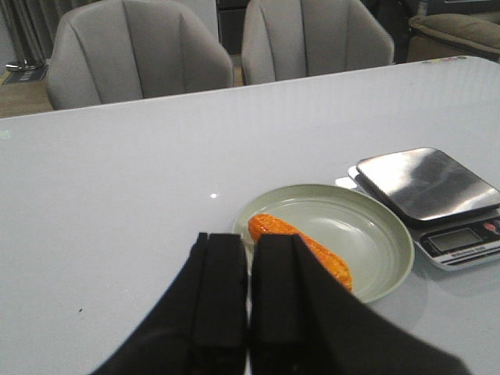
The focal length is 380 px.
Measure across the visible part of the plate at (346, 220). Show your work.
True size ≈ 19.8 cm
Opposite edges: (245, 207), (412, 264)
Size in pixels = √((412 - 245)² + (264 - 207)²) = 176 px
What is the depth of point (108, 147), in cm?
68.9
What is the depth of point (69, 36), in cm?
103.1
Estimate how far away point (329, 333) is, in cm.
6.7
